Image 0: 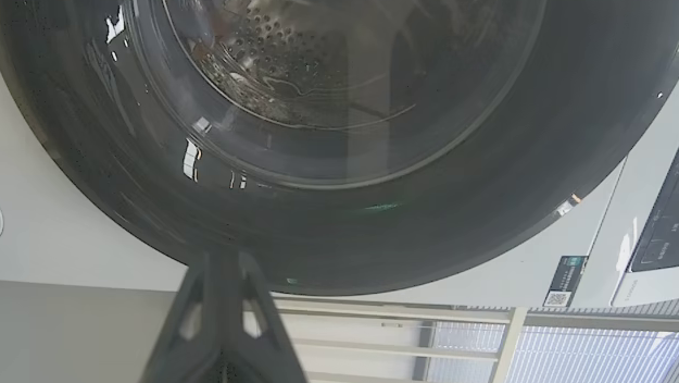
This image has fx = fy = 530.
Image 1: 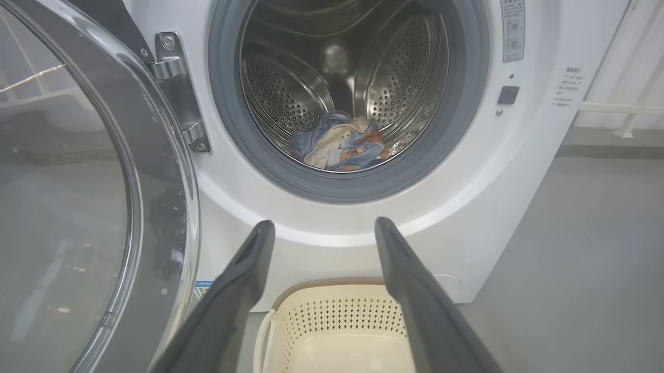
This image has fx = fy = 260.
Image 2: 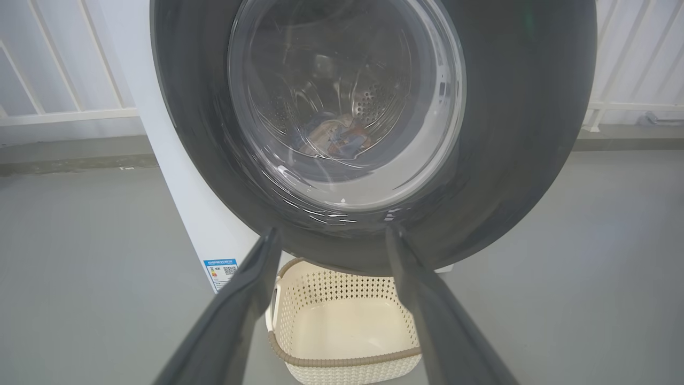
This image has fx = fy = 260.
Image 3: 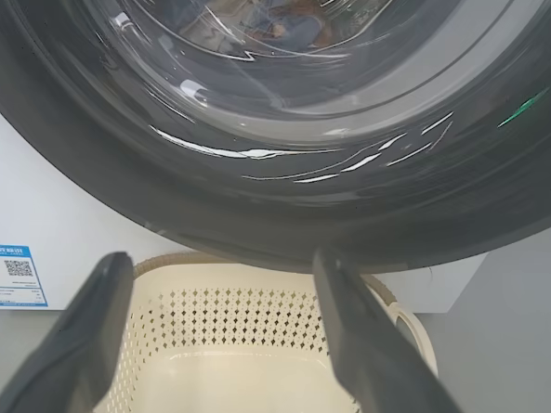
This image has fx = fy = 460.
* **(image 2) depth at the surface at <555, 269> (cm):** 68.1
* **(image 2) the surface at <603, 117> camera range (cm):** 126.8
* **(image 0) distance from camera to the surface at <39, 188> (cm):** 46.3
